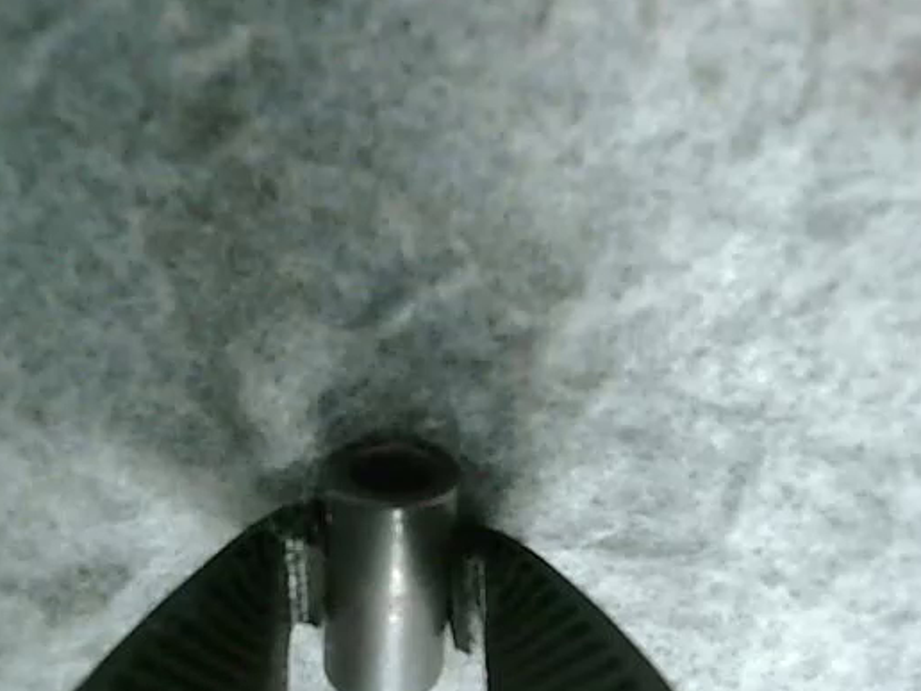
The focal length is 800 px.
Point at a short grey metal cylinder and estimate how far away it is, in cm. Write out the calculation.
Location: (388, 613)
Edges: (325, 574), (448, 574)
Apparent size = 448 - 325 = 123 px
Real size ~ 1.8 cm
Depth = focal length * real size / apparent size = 800 * 1.8 / 123 = 11.7 cm
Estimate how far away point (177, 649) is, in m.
0.091
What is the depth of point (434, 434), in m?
0.136
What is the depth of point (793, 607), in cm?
14.7
